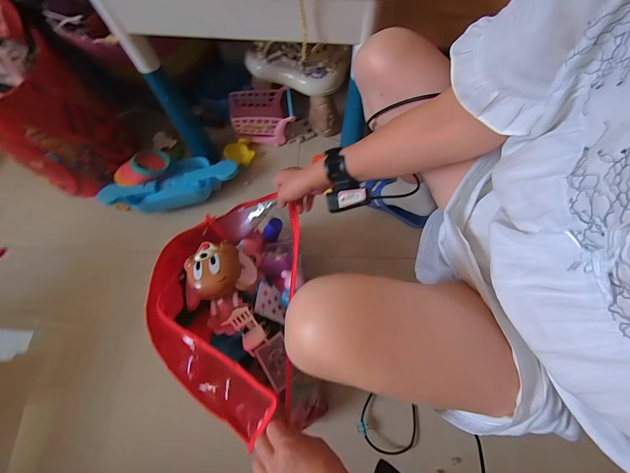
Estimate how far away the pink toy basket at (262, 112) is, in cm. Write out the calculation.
Edge pixels: (229, 117), (295, 118)
True size ≈ 19.7 cm
Size in the image = √((295 - 229)² + (118 - 117)²) = 66 px
Focal length ≈ 300 px
Depth = focal length · true size / size in the image = 300 · 19.7 / 66 = 89.5 cm
